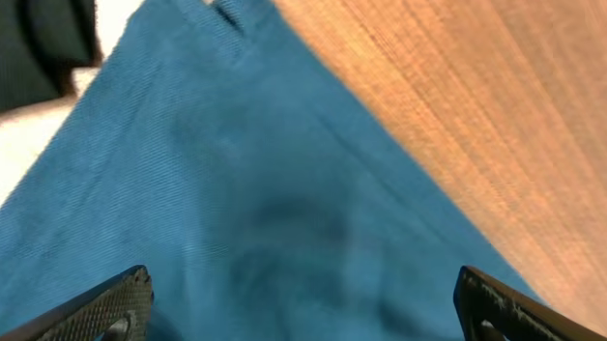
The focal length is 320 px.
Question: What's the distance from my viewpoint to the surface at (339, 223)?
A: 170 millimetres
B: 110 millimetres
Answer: A: 170 millimetres

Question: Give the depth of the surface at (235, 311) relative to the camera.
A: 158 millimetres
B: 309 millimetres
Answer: A: 158 millimetres

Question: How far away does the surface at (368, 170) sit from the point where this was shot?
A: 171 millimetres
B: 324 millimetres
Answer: A: 171 millimetres

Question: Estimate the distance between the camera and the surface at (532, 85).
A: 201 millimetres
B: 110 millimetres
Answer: A: 201 millimetres

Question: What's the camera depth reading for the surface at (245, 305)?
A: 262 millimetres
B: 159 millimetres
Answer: B: 159 millimetres

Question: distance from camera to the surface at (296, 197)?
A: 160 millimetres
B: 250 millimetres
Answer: A: 160 millimetres

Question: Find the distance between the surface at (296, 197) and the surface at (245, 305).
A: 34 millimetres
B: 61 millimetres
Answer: B: 61 millimetres

